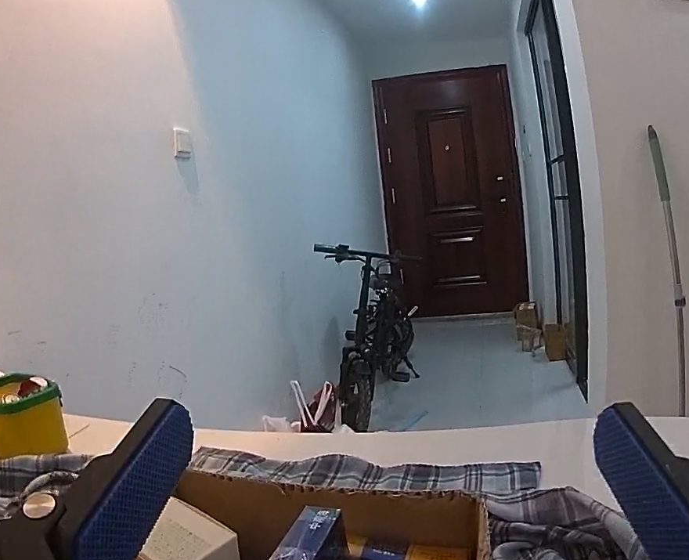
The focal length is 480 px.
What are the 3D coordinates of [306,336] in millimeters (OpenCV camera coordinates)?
(-184, 271, 2308)

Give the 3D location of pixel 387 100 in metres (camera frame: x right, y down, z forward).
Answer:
(0.360, -1.588, 4.058)

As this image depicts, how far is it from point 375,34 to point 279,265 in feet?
8.193

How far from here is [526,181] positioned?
3.677 metres

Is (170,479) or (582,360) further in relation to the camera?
(582,360)

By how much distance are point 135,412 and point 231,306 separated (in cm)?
60.8

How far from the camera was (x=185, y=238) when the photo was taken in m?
1.427

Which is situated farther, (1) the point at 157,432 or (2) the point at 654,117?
(2) the point at 654,117

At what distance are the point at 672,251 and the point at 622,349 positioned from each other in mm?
352

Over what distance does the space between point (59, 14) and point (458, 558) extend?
49.60 inches

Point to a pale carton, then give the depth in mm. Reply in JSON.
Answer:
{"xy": [191, 557], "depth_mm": 176}

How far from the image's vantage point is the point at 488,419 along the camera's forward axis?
84.02 inches

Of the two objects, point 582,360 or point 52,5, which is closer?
point 52,5

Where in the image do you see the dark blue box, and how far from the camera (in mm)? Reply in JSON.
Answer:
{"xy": [308, 557], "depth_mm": 189}

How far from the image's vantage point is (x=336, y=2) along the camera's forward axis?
9.505 ft

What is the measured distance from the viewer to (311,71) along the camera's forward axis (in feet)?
8.470

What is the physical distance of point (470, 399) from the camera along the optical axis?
7.902ft

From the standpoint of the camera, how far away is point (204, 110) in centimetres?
153.5

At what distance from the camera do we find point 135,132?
1199mm
